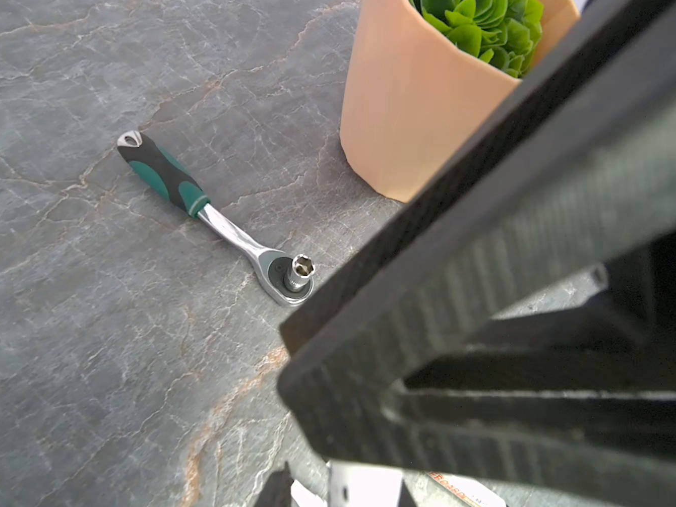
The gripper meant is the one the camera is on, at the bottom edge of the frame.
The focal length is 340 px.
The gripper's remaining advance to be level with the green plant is 17 cm.
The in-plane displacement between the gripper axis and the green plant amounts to 9 cm to the right and 13 cm up.
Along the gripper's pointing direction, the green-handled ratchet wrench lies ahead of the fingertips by 14 cm.
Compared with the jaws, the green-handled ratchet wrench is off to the left.
